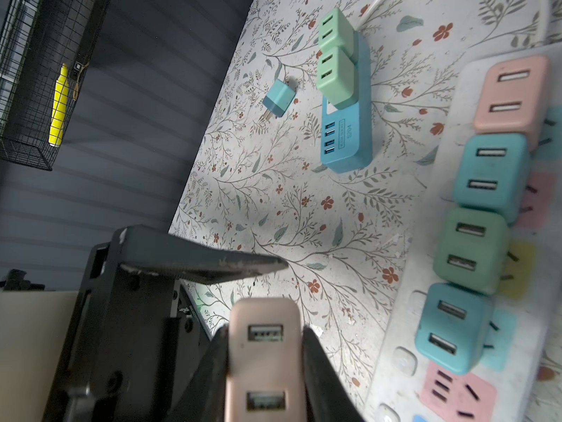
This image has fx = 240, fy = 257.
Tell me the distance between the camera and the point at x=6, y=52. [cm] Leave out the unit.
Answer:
37.6
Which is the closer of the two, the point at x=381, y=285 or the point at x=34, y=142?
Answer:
point at x=381, y=285
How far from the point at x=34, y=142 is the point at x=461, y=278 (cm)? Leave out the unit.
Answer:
69.6
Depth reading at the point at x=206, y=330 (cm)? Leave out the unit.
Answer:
42.0
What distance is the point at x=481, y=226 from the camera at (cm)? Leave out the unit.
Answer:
13.6
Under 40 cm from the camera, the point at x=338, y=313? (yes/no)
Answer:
yes
